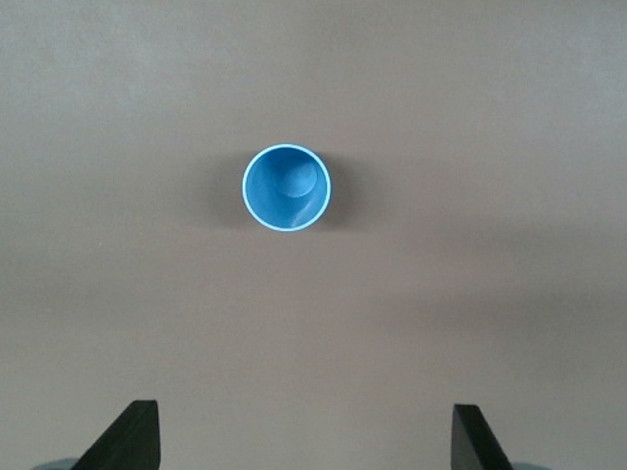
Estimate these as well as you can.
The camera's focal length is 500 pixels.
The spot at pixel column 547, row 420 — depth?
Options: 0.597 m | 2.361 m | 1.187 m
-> 0.597 m
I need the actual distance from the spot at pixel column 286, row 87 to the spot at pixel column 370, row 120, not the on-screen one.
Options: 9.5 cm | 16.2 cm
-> 9.5 cm
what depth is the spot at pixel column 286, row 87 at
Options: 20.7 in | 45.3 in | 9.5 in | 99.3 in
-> 20.7 in
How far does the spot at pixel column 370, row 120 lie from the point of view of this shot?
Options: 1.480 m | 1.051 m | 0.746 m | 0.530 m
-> 0.530 m
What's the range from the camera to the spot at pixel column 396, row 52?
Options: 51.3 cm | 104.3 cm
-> 51.3 cm
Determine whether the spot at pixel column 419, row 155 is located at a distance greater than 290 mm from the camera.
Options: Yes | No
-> Yes
